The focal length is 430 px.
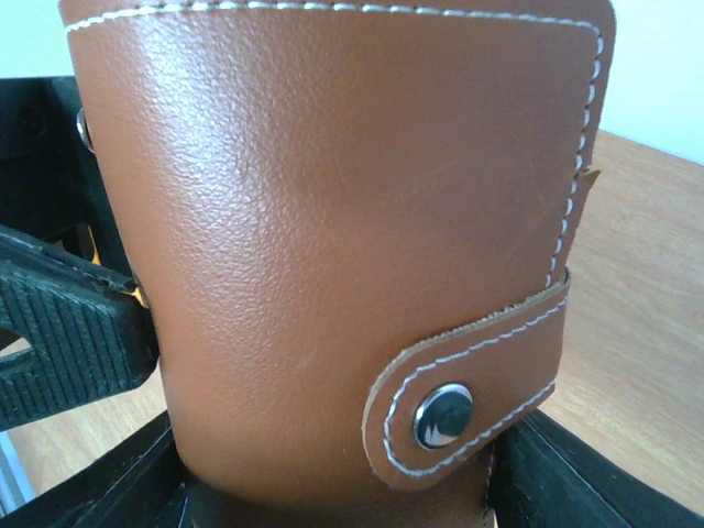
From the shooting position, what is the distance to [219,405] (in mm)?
63

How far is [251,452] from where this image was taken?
0.065 metres

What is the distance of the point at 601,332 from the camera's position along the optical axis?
38.7cm

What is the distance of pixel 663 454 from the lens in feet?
1.071

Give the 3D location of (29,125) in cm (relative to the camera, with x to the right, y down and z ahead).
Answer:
(-9.3, -3.9, 12.4)

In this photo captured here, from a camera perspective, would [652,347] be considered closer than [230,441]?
No

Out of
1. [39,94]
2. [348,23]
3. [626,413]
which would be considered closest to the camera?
[348,23]

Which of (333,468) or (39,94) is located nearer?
(333,468)

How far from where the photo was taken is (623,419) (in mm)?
345

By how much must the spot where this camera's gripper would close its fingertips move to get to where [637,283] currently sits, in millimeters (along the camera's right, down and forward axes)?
(273, -13, 310)

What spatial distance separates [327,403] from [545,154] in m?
0.048

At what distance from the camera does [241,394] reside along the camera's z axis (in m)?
0.062

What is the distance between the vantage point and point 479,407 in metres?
0.067

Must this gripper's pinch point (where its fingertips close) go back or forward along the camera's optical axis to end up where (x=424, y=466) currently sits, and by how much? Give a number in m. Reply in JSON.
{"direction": "back", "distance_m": 0.030}

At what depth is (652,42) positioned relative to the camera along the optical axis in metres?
0.422

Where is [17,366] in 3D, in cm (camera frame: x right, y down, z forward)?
(-4.9, 1.6, 6.3)

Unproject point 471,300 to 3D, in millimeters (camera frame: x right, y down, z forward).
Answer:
(18, 6, 64)

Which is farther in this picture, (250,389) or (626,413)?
(626,413)

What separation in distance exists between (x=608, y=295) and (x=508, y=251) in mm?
407

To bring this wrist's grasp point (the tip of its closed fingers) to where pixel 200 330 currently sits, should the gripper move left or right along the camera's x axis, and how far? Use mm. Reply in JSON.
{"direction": "left", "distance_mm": 21}

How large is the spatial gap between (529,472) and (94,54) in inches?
3.48

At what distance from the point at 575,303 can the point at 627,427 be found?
0.373 ft

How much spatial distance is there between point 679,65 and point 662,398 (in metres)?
0.320

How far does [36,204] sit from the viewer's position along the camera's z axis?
13.6 centimetres

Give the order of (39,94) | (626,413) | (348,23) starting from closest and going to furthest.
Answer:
(348,23), (39,94), (626,413)

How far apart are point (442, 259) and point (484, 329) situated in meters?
0.014

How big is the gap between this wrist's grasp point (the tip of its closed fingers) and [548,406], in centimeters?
32.6
